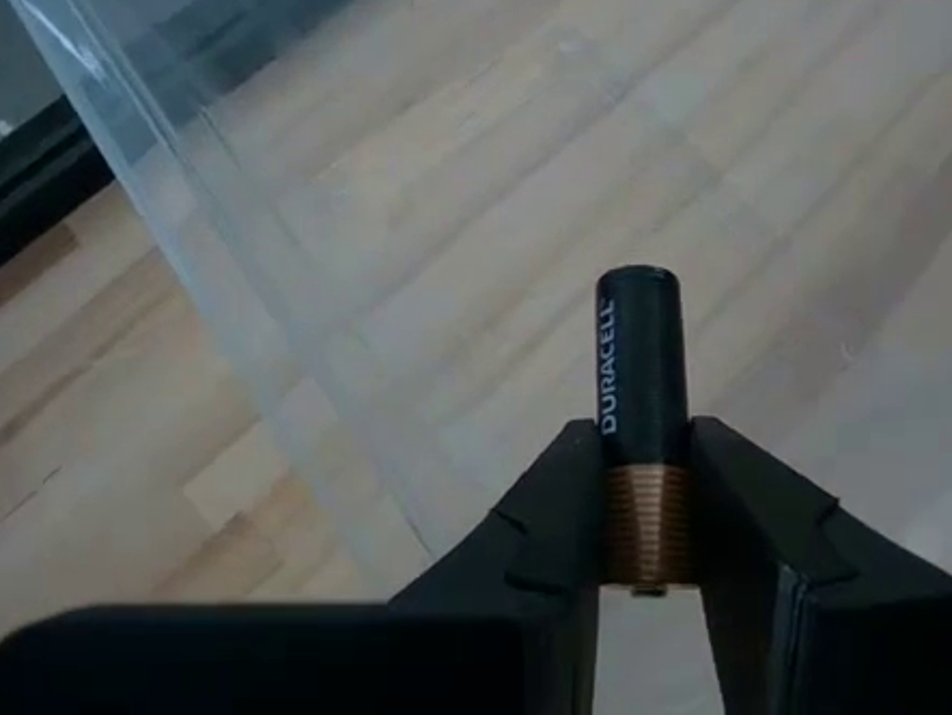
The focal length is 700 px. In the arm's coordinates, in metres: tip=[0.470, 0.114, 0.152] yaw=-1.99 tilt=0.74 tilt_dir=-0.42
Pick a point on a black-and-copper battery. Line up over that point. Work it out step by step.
Black-and-copper battery: pixel (640, 405)
Going straight down, the gripper lands at: (629, 455)
Error right in the image: about 0.001 m
Error up in the image: about 0.005 m
Image right, in the arm's axes = (cos(yaw), sin(yaw)) = (cos(-1.99), sin(-1.99)) = (-0.407, -0.913)
Image up, in the arm's axes = (-sin(yaw), cos(yaw)) = (0.913, -0.407)
Move = error right * image right + error up * image up = 0.001 * (-0.407, -0.913) + 0.005 * (0.913, -0.407) = (0.004, -0.003) m
Target = tip + move = (0.470, 0.114) + (0.004, -0.003) = (0.474, 0.111) m
Distance to move = sqrt(0.004^2 + (-0.003)^2) = 0.005 m
Already lined up (within 0.02 m)? 0.005 < 0.02, so yes
